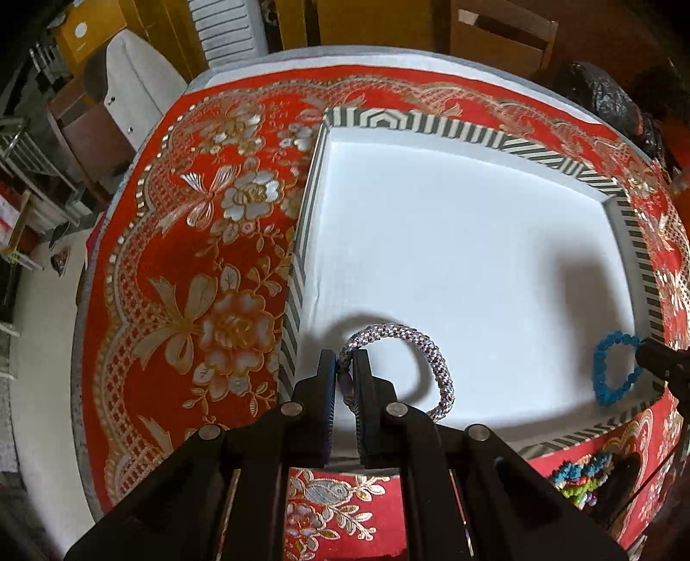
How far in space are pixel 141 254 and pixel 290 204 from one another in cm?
13.3

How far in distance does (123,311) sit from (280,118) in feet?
0.736

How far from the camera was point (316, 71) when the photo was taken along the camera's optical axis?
252 mm

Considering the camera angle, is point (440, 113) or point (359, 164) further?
point (440, 113)

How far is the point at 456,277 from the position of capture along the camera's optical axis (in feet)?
0.515

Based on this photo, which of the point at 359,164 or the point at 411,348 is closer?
the point at 411,348

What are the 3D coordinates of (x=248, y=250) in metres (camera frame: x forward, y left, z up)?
(0.168, 0.065, 0.026)

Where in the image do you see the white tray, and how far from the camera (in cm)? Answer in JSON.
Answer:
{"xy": [431, 125], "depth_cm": 17.0}

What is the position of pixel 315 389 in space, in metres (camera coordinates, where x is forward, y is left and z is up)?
(0.093, 0.011, -0.037)

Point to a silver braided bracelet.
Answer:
(425, 345)

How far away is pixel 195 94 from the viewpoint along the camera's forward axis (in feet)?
0.829

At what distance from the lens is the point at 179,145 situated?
0.695 feet

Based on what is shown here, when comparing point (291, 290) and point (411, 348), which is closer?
point (291, 290)

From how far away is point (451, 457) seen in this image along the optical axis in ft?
0.208

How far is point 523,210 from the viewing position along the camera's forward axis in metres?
0.175

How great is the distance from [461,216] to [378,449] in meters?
0.161

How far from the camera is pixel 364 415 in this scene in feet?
0.261

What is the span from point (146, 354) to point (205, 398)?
0.192 ft

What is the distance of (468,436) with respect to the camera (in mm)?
65
